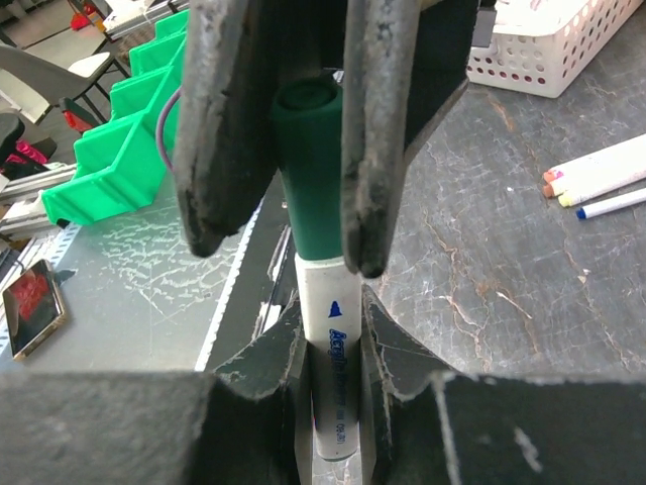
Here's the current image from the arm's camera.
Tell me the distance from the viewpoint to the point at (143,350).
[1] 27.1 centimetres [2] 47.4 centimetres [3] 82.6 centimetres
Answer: 2
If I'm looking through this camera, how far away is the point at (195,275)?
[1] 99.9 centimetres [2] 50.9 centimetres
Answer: 2
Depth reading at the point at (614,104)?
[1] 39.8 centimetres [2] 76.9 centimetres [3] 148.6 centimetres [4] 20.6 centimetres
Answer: 1
